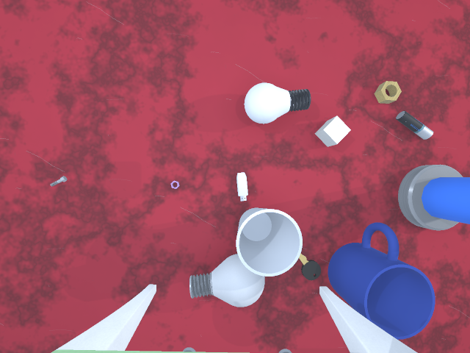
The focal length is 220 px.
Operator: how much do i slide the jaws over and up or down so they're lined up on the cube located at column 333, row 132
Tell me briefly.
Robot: Roughly 0.121 m to the right and 0.116 m up.
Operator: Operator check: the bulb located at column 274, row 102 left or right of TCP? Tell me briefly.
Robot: Hmm, right.
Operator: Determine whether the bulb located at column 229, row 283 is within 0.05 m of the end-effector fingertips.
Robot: no
